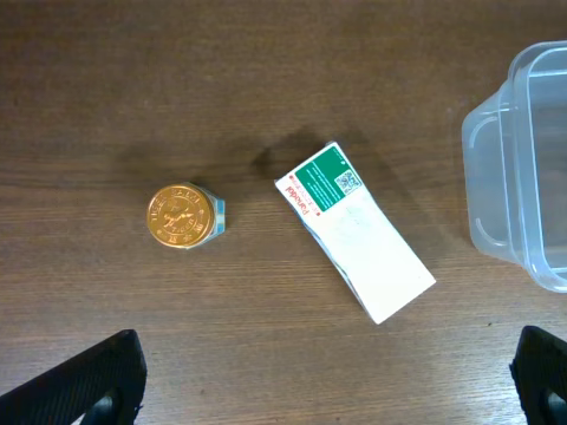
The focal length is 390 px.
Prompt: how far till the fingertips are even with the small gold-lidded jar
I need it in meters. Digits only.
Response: 0.139

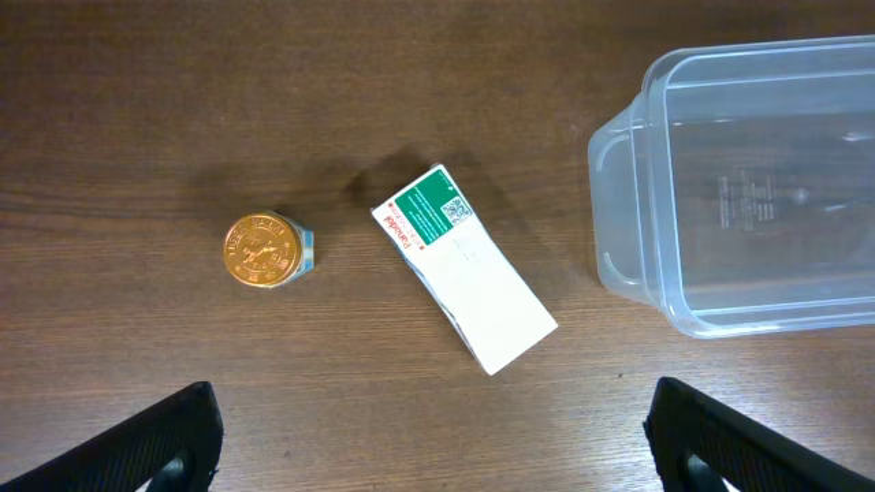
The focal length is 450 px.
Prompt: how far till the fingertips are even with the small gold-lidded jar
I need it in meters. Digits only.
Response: 0.139

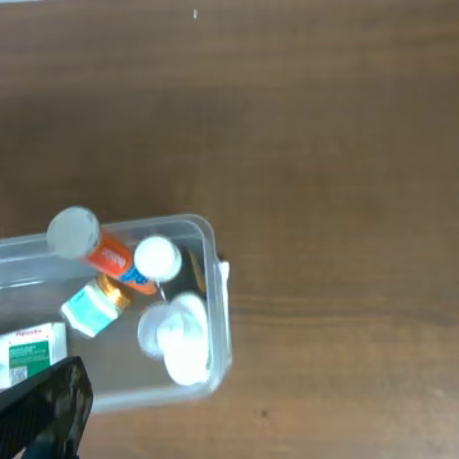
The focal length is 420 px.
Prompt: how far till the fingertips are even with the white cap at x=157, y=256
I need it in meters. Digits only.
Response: 0.182

